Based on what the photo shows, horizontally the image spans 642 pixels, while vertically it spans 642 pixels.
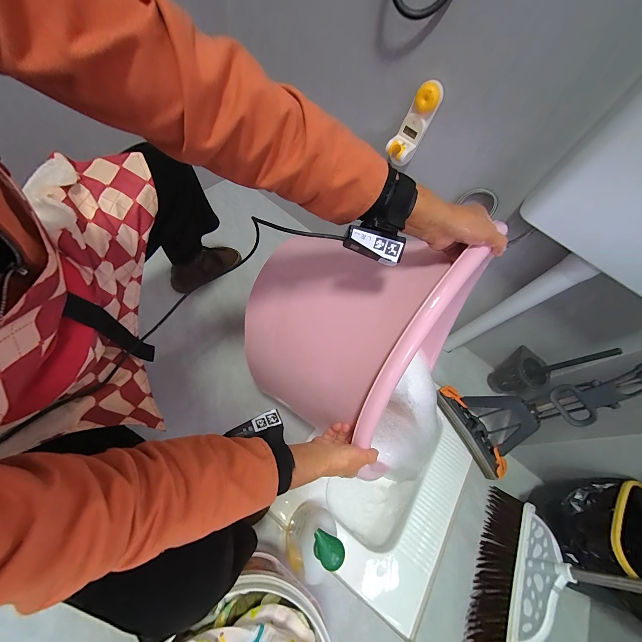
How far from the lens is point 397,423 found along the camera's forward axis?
0.652 m

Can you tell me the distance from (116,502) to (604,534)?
0.921 meters

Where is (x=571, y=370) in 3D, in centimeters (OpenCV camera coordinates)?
(74.3, 14.6, 82.2)

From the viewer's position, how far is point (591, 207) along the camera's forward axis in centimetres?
51.7

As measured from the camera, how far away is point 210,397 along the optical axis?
74.0 centimetres

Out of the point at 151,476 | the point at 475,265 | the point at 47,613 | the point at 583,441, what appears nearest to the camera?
the point at 151,476

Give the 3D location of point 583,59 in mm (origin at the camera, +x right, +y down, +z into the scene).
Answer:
(410, -408, 433)

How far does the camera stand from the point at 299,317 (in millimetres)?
544

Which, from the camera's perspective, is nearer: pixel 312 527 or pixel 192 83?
pixel 192 83

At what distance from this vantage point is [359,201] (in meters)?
0.291

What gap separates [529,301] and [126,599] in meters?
0.923

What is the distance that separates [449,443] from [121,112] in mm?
1034

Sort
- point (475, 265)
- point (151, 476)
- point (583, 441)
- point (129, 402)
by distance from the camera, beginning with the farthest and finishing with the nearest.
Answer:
point (583, 441) → point (129, 402) → point (475, 265) → point (151, 476)

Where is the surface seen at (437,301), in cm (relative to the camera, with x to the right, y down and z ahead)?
(14.5, -2.4, 34.5)

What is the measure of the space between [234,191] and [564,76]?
1.033m

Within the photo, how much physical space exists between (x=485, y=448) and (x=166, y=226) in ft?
3.633

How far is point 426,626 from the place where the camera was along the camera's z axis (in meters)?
0.655

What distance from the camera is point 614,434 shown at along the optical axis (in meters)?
0.626

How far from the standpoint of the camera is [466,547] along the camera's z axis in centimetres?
76.4

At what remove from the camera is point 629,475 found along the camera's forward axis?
2.171 feet

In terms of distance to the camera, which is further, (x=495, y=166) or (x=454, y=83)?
(x=495, y=166)

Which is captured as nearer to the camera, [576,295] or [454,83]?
[454,83]

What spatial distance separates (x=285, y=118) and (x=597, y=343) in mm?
979
